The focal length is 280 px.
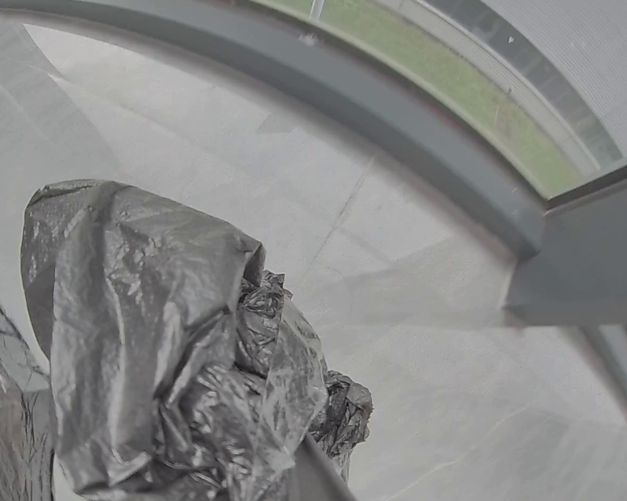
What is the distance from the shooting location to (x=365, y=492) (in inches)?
9.98

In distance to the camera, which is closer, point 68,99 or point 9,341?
point 9,341

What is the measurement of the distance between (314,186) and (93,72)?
342 millimetres

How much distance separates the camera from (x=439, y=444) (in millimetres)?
288

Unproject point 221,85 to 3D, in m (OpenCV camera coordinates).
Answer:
(-0.105, -0.204, 0.300)

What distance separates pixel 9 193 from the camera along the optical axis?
8.23 inches

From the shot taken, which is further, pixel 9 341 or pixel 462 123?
pixel 462 123

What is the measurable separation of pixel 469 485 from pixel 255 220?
0.456m

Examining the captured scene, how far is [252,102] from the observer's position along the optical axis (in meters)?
0.304

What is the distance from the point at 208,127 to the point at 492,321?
420 millimetres

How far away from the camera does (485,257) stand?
341 mm

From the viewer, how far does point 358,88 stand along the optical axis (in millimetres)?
293

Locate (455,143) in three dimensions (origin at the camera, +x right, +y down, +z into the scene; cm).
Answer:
(17.0, -12.6, 30.9)

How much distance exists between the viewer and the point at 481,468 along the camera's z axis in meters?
0.298

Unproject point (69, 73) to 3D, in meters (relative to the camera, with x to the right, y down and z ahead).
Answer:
(-0.327, -0.264, 0.259)

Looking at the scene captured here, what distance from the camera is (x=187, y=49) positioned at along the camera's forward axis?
0.301 m

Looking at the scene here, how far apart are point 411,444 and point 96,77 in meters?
0.615

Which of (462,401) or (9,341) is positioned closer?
(9,341)

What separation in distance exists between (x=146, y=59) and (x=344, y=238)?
0.347 m

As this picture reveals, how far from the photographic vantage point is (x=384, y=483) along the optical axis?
10.28 inches

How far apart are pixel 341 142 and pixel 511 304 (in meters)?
0.300
